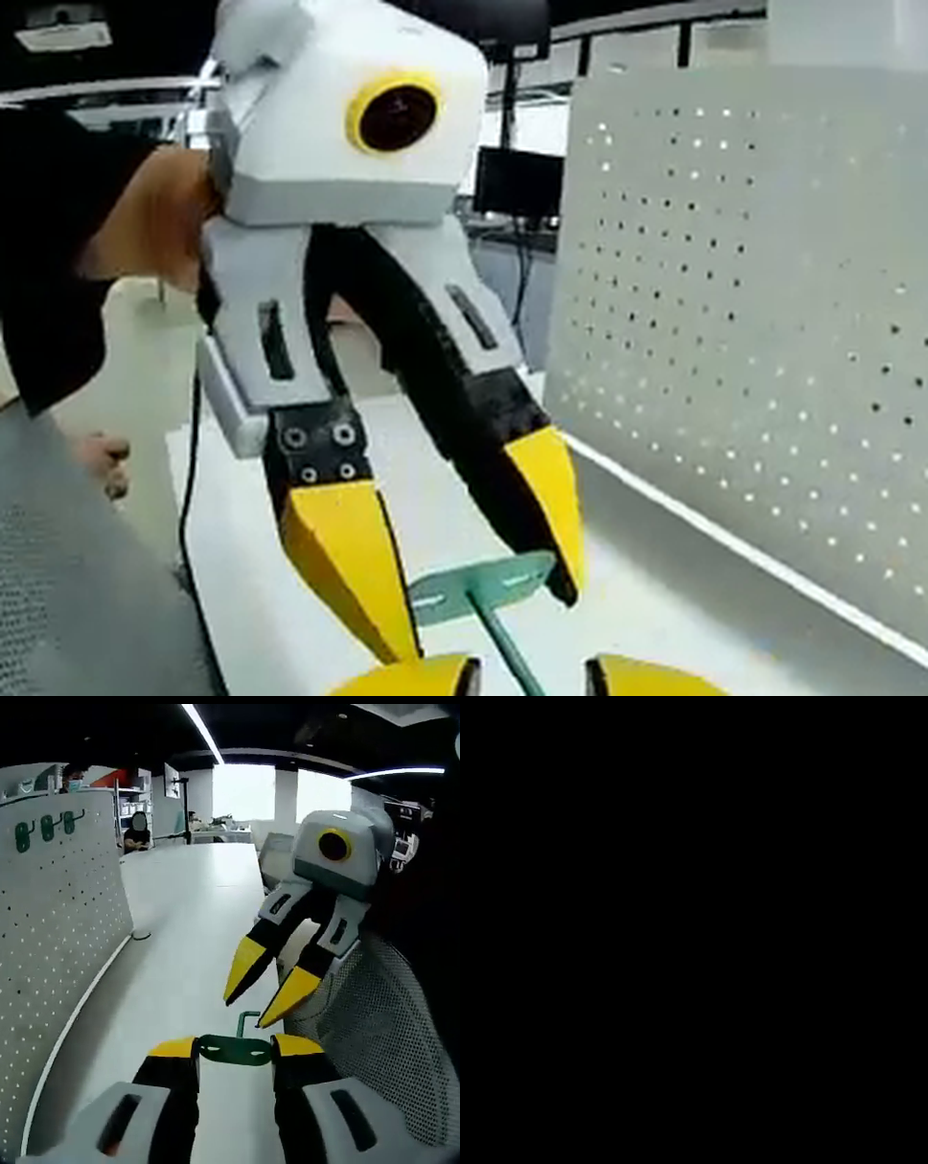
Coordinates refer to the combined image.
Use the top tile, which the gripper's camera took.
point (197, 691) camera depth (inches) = 10.0
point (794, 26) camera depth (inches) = 88.2
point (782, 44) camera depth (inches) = 91.4
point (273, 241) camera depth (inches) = 6.3
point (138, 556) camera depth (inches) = 11.4
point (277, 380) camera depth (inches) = 5.4
